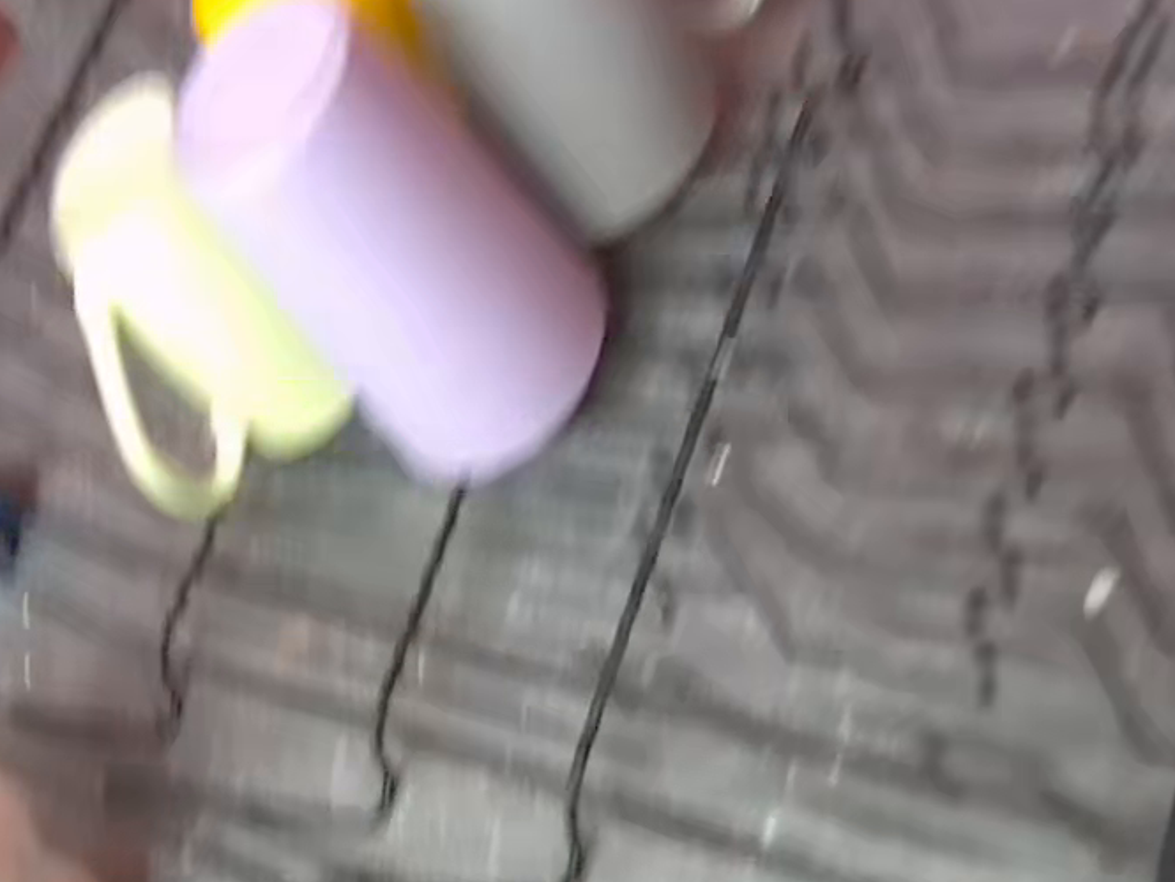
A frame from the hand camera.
Moving the glossy yellow mug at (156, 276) only sideways to close the gap with the lilac tumbler, does it go right or left?
right
Would sliding the glossy yellow mug leftward in the image start closing the horizontal gap to the lilac tumbler?
no
